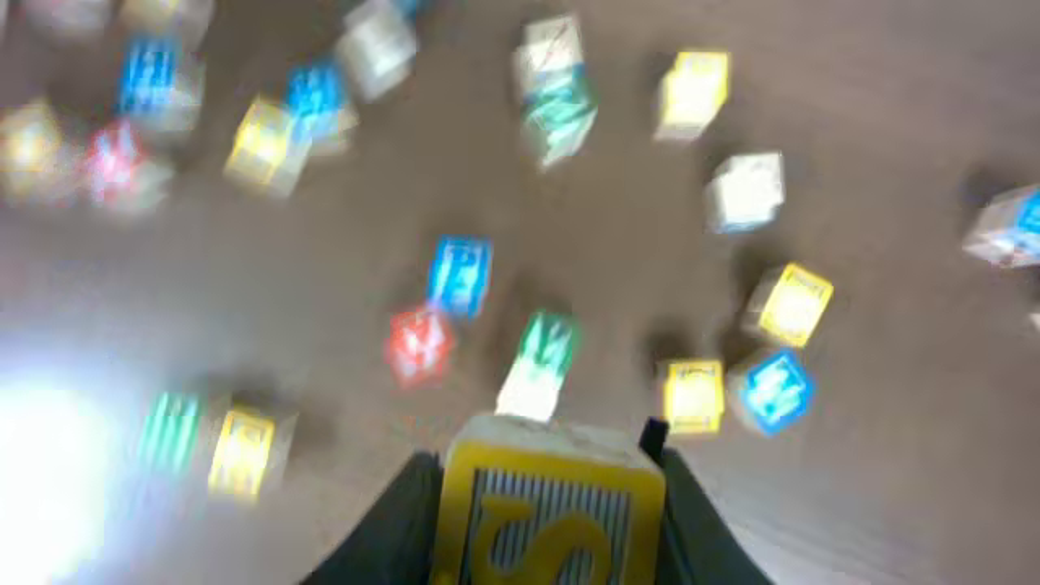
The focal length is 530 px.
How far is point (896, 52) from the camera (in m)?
0.346
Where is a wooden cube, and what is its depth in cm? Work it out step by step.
Position in the image: (554, 488)
Edges: (441, 496), (661, 521)
Apparent size = sqrt((661 - 441)**2 + (521 - 496)**2) = 221 px
Real size ~ 2.9 cm
Depth = focal length * real size / apparent size = 530 * 2.9 / 221 = 7.0 cm
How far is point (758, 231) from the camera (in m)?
0.339
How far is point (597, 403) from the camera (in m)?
0.333
